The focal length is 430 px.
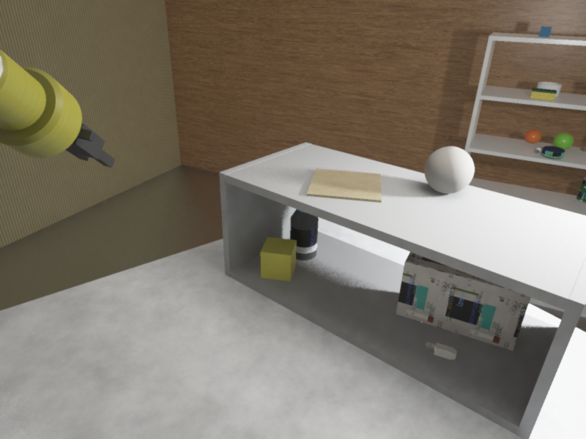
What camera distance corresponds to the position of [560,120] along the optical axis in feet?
7.73

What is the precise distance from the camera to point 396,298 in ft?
2.27

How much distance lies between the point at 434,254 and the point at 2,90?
42.8 centimetres

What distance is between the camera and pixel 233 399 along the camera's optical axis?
525 mm

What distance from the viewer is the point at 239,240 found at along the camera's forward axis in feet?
2.44

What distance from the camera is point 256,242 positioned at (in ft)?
2.56

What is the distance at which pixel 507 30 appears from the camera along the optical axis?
2297mm

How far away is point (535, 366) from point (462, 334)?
3.79 inches

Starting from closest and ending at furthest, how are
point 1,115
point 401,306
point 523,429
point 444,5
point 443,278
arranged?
point 1,115 → point 523,429 → point 443,278 → point 401,306 → point 444,5

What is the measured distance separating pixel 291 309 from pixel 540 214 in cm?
37.6

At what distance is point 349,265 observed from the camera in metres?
0.77

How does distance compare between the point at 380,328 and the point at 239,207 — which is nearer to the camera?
the point at 380,328

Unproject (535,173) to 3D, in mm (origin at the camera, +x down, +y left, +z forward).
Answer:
(-268, -1419, 2518)

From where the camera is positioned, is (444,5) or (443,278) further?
(444,5)

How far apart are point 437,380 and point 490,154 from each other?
5.304 feet

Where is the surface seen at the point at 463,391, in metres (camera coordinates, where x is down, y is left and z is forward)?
(0.212, -0.209, 0.528)

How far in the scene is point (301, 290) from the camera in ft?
2.31
